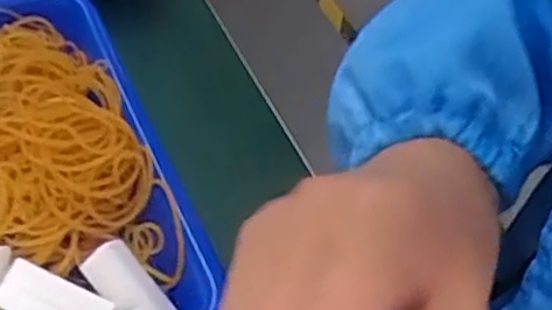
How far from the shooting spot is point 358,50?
32.8cm

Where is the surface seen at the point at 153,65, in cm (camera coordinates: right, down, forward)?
(-8.9, -6.5, 60.4)

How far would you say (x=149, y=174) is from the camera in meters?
0.38

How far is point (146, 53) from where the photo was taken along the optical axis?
58.9 centimetres

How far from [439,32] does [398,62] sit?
19mm

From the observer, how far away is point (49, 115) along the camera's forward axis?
39.1cm

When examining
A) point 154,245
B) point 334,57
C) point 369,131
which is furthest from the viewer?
point 334,57

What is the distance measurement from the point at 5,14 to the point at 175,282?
191 mm

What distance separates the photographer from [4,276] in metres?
0.34

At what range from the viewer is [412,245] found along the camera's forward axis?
9.39 inches

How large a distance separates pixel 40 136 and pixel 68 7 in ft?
0.37

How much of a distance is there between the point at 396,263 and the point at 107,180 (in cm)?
17.7

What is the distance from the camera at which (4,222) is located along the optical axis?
1.183 ft

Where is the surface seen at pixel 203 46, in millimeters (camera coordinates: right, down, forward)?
(-54, -82, 625)

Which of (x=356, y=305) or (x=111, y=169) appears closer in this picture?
(x=356, y=305)

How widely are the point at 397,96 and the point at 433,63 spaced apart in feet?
0.06

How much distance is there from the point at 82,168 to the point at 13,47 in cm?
9.3

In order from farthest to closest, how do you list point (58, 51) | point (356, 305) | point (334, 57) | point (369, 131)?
point (334, 57)
point (58, 51)
point (369, 131)
point (356, 305)

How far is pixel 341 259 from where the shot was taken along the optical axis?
9.17 inches

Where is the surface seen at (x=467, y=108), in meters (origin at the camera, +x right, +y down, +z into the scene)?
(0.069, -0.017, 0.301)

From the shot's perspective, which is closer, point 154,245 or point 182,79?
point 154,245

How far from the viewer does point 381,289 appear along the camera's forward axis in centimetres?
22.6

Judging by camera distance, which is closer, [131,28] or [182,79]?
[131,28]
